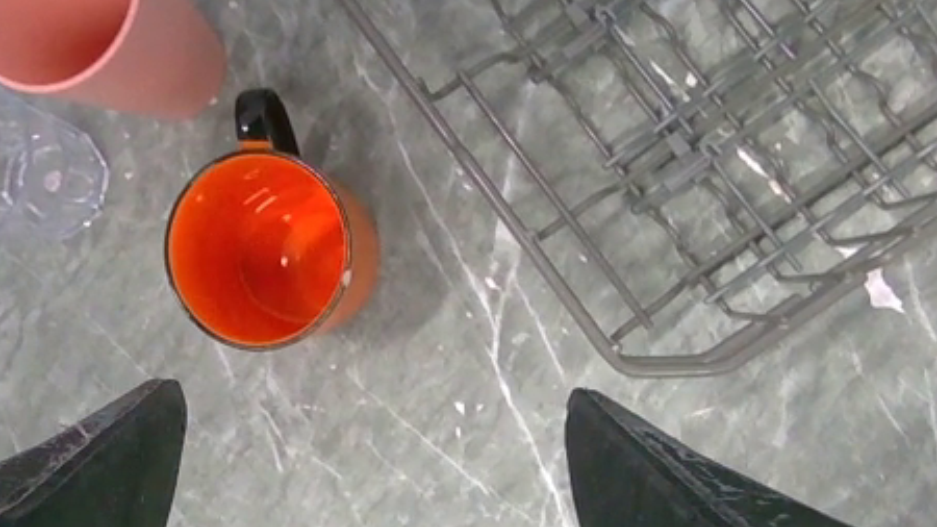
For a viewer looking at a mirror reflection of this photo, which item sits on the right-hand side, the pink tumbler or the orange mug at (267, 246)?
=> The pink tumbler
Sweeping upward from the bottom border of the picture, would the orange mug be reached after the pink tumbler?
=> No
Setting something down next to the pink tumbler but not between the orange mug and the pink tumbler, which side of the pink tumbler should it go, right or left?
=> Left
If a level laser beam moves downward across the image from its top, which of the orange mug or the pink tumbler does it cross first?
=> The pink tumbler
